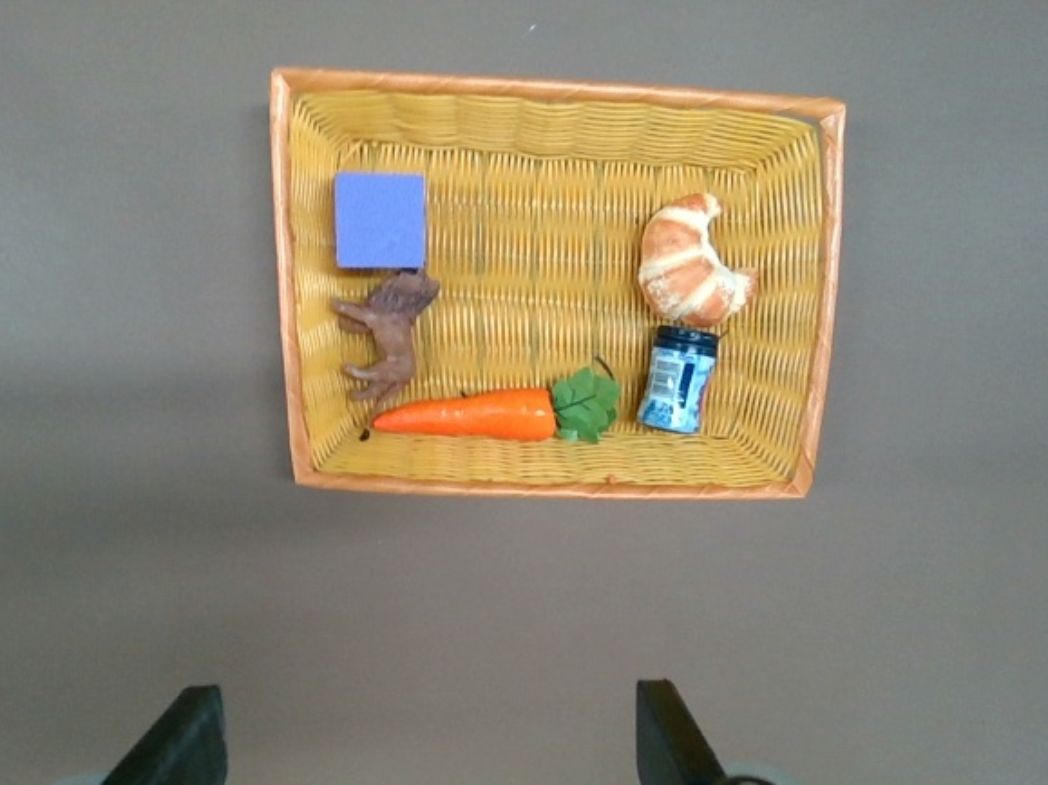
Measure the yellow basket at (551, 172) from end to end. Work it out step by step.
Actual size ≈ 39.9 cm
Endpoints: (279, 277), (832, 302)
Apparent size = √((832 - 279)² + (302 - 277)²) = 554 px
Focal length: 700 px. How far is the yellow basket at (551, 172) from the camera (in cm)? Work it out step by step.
Depth = focal length · actual size / apparent size = 700 · 39.9 / 554 = 50.4 cm
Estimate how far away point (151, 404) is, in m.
0.551
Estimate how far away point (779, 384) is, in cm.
55.2
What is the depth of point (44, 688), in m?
0.585
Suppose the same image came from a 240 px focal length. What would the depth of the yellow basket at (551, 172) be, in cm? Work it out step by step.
Depth = focal length · actual size / apparent size = 240 · 39.9 / 554 = 17.3 cm
